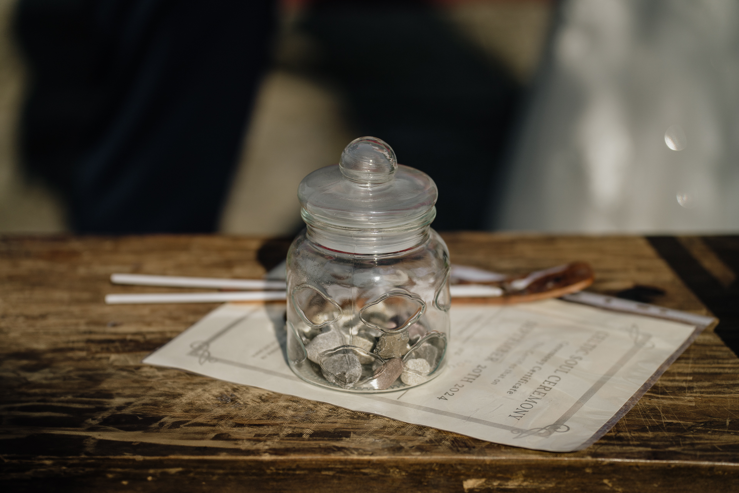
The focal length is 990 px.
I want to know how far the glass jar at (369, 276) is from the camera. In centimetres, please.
The depth is 57.0 cm.
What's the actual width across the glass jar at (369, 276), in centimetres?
About 9.3 cm.
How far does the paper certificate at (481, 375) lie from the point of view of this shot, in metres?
0.603 m from the camera.
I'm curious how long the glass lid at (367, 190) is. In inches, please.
Around 3.1 in, longest side.
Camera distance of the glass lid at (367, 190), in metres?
The glass lid at (367, 190) sits about 0.570 m away.
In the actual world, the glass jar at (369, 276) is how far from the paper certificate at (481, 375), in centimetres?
Approximately 9.7 cm.
